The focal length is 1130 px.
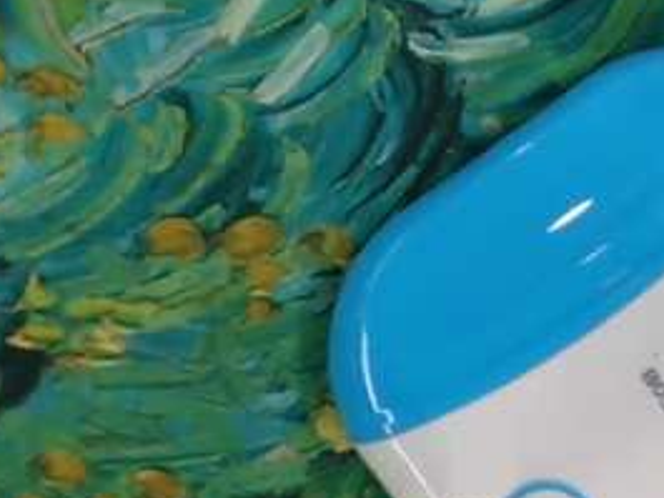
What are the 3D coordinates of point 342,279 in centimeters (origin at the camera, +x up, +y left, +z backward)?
(-0.8, -0.3, -32.0)

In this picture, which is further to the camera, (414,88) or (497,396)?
(414,88)

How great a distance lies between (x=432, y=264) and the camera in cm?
30.1

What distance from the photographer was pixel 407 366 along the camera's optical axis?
300 millimetres

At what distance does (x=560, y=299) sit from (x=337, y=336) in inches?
2.40

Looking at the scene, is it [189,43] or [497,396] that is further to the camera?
[189,43]

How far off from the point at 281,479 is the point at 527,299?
86mm

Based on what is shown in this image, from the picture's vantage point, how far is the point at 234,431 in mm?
322

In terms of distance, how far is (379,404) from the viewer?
11.89 inches

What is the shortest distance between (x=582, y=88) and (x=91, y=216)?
0.453ft

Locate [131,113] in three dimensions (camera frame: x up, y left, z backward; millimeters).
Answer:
(37, 54, -319)

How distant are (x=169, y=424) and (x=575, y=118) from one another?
0.457ft

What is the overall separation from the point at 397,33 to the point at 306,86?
29 mm

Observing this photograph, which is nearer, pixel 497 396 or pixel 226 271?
pixel 497 396

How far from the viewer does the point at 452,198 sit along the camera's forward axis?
30.3cm

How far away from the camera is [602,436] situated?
0.295 metres

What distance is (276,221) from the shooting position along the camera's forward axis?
0.318 m

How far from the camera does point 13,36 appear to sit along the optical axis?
31.7cm

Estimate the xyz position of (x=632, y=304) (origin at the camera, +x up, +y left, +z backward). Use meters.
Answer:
(-0.015, -0.080, -0.296)

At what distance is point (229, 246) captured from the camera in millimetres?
318

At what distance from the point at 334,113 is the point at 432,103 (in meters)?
0.027
